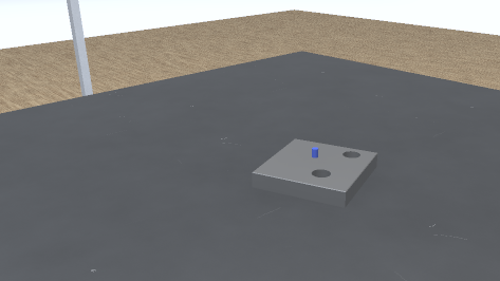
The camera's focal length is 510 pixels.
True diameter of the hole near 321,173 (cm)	1.5 cm
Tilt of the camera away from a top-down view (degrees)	69°
